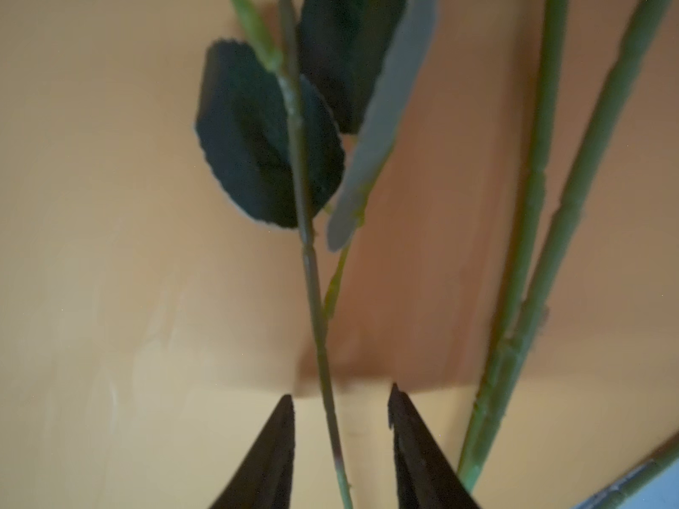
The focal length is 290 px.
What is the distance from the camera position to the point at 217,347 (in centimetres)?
9.6

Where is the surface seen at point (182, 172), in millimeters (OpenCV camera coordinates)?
(-43, -21, 79)

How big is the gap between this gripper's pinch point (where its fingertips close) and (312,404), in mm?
13

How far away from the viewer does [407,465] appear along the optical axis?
72mm

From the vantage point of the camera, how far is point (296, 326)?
94 mm

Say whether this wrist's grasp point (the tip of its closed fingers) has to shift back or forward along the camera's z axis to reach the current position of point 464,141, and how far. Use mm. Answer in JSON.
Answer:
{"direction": "back", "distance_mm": 18}

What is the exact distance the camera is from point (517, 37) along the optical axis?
70 millimetres

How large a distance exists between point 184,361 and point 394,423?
0.234 feet

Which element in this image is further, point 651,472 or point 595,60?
point 651,472

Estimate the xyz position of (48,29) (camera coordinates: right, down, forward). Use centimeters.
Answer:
(-7.0, -5.1, 6.8)

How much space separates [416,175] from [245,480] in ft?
0.265

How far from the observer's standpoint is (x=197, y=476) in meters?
0.114

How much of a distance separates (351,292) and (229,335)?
42mm

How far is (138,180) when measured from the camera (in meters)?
0.080

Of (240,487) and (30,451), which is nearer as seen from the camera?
(240,487)

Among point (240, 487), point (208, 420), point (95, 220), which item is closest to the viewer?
point (240, 487)

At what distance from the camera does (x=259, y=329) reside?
3.72 inches

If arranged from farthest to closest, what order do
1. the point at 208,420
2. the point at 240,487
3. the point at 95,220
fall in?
the point at 208,420
the point at 95,220
the point at 240,487

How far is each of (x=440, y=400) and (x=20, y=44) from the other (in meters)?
0.154

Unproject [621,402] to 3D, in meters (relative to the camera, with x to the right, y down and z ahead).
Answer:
(0.105, 0.051, 0.106)

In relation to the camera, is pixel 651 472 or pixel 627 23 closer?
pixel 627 23

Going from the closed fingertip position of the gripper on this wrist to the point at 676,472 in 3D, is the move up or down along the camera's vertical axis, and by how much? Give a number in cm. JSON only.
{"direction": "down", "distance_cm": 3.5}

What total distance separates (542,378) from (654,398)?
45 mm

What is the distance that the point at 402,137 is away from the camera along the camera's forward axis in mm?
77

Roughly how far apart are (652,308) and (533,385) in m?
0.044

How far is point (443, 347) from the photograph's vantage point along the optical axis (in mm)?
97

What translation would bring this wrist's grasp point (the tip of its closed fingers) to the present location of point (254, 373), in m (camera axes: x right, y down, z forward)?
(-0.029, -0.010, 0.004)
